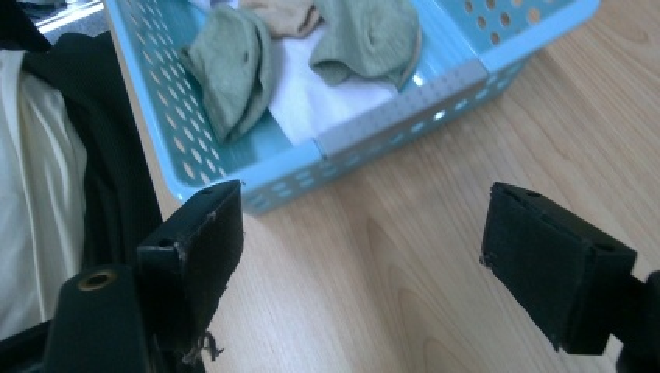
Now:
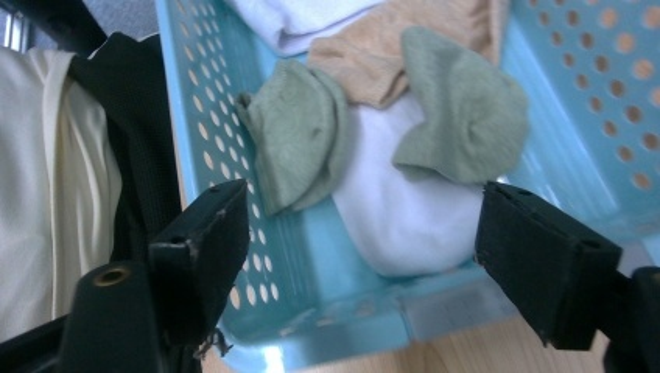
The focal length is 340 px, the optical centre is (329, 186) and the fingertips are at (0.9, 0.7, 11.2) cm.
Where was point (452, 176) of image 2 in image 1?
[359, 70]
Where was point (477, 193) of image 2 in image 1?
[387, 89]
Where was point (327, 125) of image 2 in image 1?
[253, 46]
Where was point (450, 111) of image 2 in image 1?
[353, 23]
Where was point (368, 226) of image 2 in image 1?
[301, 125]
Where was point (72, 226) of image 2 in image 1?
[42, 185]
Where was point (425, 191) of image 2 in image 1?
[345, 93]
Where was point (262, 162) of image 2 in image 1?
[208, 98]
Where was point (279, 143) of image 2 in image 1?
[220, 78]
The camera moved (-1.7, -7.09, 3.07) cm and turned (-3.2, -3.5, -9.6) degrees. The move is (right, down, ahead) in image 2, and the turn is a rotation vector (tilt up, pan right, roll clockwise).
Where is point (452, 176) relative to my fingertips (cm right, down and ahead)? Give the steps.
Same point in image 1: (359, 70)
Lens distortion: small
Without the rotation = (359, 70) rotated by (3.2, 3.5, 9.6) degrees = (402, 56)
Shift in y = 56 - 176 = -120 px
Pixels from centre = 56 - 186 = -130 px
Depth = (focal length * move down - pixels from centre * move ahead) / shift = (340 * (-7.09) - (-130) * 3.07) / (-120) = (-2410.6 - (-399.1)) / (-120) = -2011.5 / (-120) = 16.8 cm
Right of the camera = (x - centre x) * depth / focal length = (452 - 329) * 16.8 / 340 = 6.1 cm
Down from the camera = (y - centre y) * depth / focal length = (176 - 186) * 16.8 / 340 = -0.5 cm
Offset = (right, down, depth) - fingertips = (6.1, -0.5, 16.8) - (0.9, 0.7, 11.2) = (5.2, -1.2, 5.6) cm
Between the fingers? no
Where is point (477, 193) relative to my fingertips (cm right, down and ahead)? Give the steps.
Same point in image 1: (387, 89)
Lens distortion: small
Without the rotation = (387, 89) rotated by (3.2, 3.5, 9.6) degrees = (427, 80)
Shift in y = 80 - 193 = -113 px
Pixels from centre = 80 - 186 = -106 px
Depth = (focal length * move down - pixels from centre * move ahead) / shift = (340 * (-7.09) - (-106) * 3.07) / (-113) = (-2410.6 - (-325.42)) / (-113) = -2085.18 / (-113) = 18.5 cm
Right of the camera = (x - centre x) * depth / focal length = (477 - 329) * 18.5 / 340 = 8.1 cm
Down from the camera = (y - centre y) * depth / focal length = (193 - 186) * 18.5 / 340 = 0.4 cm
Offset = (right, down, depth) - fingertips = (8.1, 0.4, 18.5) - (0.9, 0.7, 11.2) = (7.2, -0.3, 7.3) cm
Between the fingers? no
